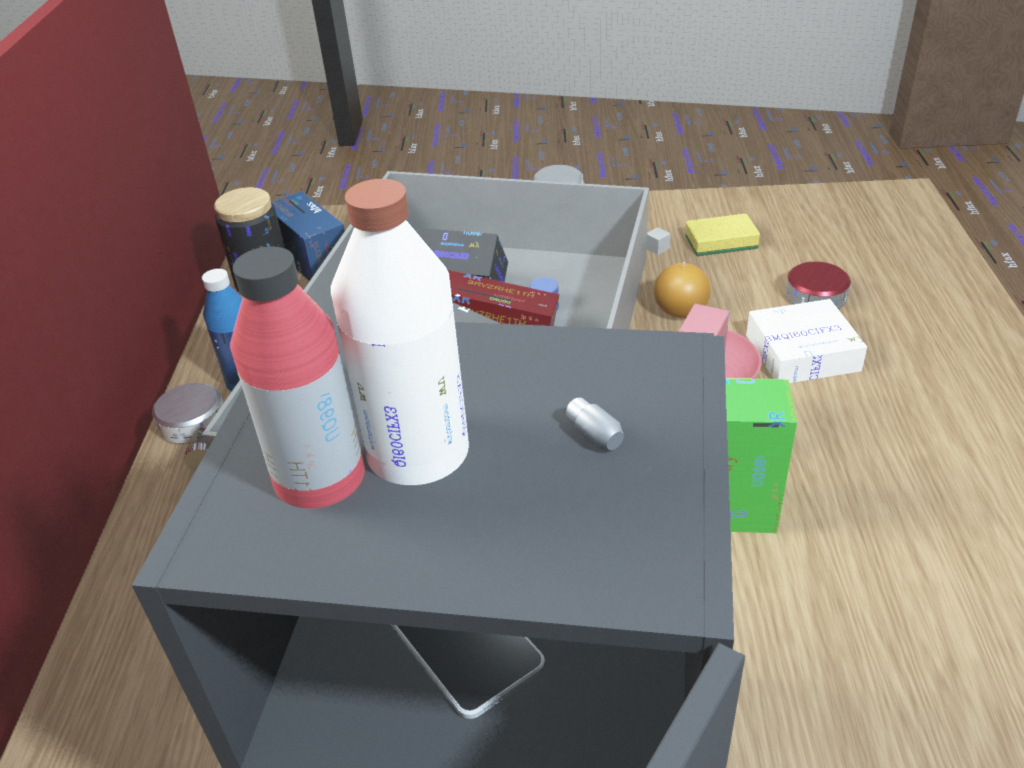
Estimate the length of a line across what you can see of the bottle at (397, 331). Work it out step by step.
True size ≈ 6.0 cm
Edge pixels: (342, 342), (453, 320)
Apparent size = √((453 - 342)² + (342 - 320)²) = 113 px
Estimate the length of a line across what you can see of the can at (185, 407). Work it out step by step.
True size ≈ 8.7 cm
Edge pixels: (164, 438), (203, 383)
Apparent size = √((203 - 164)² + (438 - 383)²) = 67 px
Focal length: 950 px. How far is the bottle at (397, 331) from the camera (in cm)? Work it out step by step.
Distance from the camera = focal length × true size / apparent size = 950 × 6.0 / 113 = 50.4 cm
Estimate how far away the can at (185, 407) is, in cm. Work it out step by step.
Distance from the camera = focal length × true size / apparent size = 950 × 8.7 / 67 = 123.4 cm
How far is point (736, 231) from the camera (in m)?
1.45
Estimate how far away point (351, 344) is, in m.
0.50
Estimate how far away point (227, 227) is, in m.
1.35
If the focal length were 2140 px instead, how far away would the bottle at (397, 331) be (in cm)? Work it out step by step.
Distance from the camera = focal length × true size / apparent size = 2140 × 6.0 / 113 = 113.6 cm
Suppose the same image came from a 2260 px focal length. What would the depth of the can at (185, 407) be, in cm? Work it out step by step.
Distance from the camera = focal length × true size / apparent size = 2260 × 8.7 / 67 = 293.5 cm
